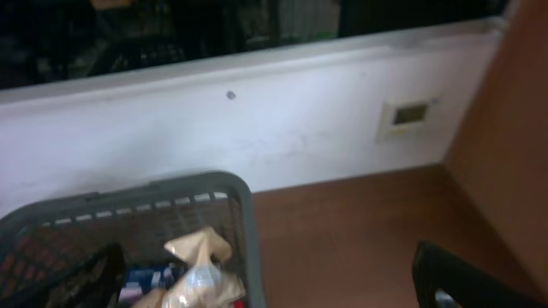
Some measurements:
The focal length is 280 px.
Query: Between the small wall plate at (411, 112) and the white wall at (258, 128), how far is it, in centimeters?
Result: About 36.3 centimeters
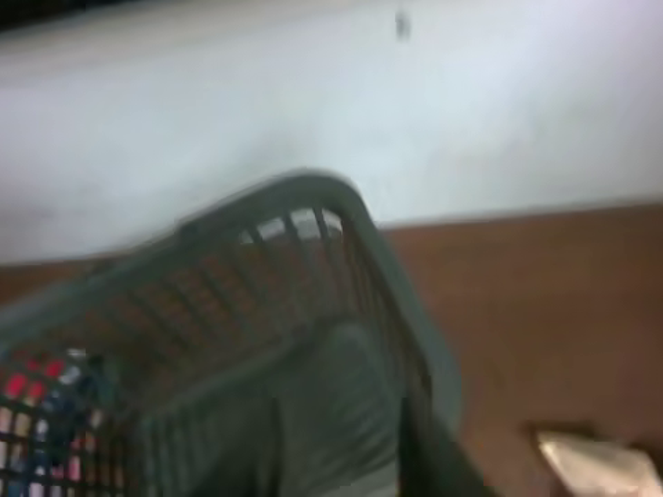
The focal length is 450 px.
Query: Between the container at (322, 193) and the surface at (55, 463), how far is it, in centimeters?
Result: About 40.8 centimeters
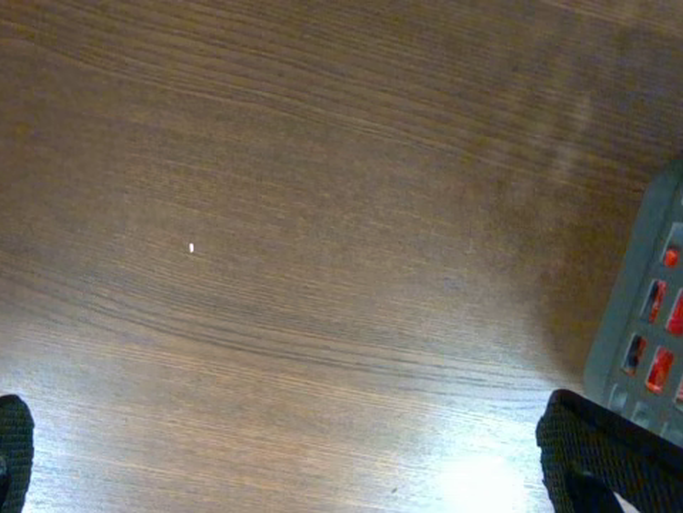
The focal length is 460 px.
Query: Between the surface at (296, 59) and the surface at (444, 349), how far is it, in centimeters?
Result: About 22.3 centimeters
